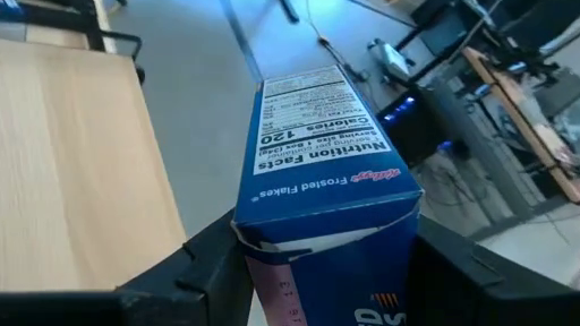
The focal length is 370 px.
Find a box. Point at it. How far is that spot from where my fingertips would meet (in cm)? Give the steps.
Where the fingertips would meet: at (323, 212), depth ≈ 10.9 cm
Box: at (324, 223), depth ≈ 7.3 cm
Forward = object depth - fingertip depth = 7.3 - 10.9 = -3.6 cm
Right of the fingertips ≈ -0.3 cm
Down from the fingertips ≈ -0.4 cm
Distance = √(forward² + right² + down²) = √((-3.6)² + (-0.3)² + (-0.4)²) = 3.6 cm
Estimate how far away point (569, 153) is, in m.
2.428
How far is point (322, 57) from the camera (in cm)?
312.3
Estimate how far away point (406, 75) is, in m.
3.562
